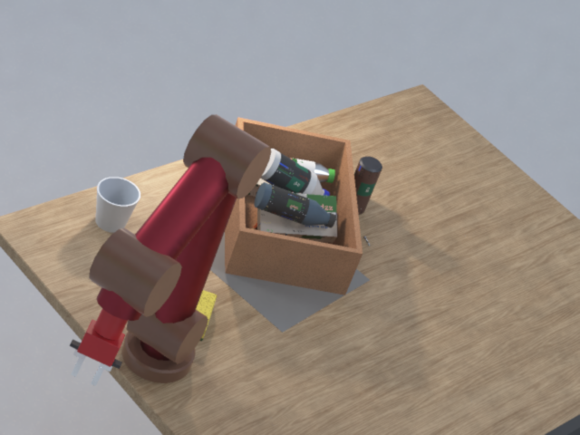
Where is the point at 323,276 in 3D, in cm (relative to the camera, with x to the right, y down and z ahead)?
(6.9, 12.3, 314.6)

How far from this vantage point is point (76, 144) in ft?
15.57

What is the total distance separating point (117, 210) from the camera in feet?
10.09

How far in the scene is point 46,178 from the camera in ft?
15.05

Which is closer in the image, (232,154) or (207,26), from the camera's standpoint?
(232,154)

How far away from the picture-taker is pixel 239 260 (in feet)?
10.20

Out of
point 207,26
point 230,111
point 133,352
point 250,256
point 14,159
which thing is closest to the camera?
point 133,352

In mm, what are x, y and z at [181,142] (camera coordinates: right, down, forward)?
(-350, -241, 4903)

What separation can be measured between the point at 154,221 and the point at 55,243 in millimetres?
597

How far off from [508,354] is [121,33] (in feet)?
8.22

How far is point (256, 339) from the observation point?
118.50 inches

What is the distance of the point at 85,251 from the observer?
3.06m

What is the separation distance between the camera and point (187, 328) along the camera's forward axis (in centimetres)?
278.1

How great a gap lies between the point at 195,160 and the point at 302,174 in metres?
0.70

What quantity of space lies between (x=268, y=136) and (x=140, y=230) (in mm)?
896

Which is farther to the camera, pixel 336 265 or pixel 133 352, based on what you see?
pixel 336 265

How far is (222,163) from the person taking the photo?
2558mm
